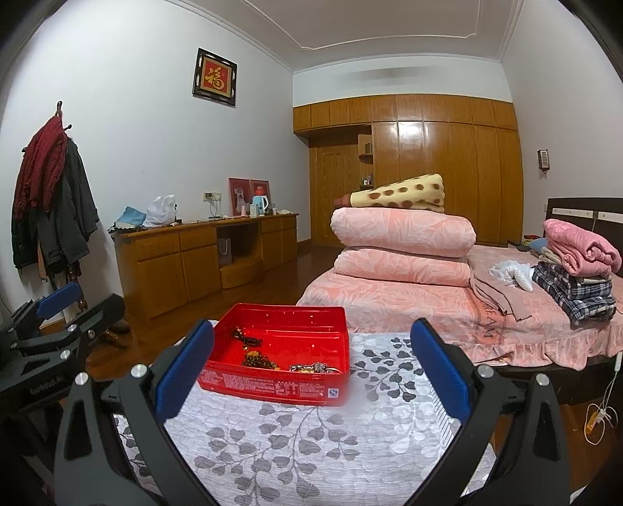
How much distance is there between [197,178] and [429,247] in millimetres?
2186

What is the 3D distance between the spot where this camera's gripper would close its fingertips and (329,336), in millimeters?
405

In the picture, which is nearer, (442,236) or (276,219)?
(442,236)

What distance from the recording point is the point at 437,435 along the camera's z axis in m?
0.218

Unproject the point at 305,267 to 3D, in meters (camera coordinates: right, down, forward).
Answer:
(-0.091, 0.146, 2.894)

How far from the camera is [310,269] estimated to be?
9.221ft

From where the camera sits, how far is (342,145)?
12.437 ft

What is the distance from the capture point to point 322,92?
327.2 centimetres

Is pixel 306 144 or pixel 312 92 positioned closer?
pixel 312 92

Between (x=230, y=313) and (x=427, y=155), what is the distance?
3.293 metres

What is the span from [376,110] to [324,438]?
147.12 inches

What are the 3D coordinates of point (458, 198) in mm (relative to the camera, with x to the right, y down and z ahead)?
(1987, -781, 2768)

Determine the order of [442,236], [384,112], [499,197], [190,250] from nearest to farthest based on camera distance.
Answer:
1. [442,236]
2. [190,250]
3. [499,197]
4. [384,112]

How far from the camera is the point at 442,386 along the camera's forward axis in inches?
2.98

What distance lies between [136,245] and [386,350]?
1.544 metres

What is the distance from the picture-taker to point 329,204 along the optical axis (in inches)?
160.71

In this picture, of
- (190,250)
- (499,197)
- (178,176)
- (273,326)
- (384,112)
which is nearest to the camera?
(273,326)

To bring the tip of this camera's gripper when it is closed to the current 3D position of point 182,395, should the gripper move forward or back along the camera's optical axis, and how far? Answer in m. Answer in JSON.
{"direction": "back", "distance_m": 0.058}

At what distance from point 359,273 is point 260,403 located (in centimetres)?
80.5

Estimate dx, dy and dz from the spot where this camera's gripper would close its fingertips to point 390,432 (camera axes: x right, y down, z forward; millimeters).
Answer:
(102, 200, 114)

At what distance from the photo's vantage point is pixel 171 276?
1.513 meters

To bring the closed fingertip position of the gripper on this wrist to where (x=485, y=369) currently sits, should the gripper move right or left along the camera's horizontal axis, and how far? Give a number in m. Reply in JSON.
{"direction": "right", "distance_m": 0.062}

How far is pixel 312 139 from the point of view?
13.043ft

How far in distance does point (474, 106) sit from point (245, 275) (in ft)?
12.321

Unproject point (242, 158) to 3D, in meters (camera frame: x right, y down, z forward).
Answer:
(-0.868, -1.191, 2.670)

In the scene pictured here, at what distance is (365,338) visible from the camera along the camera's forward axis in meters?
0.495

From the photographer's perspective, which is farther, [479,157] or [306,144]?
[306,144]
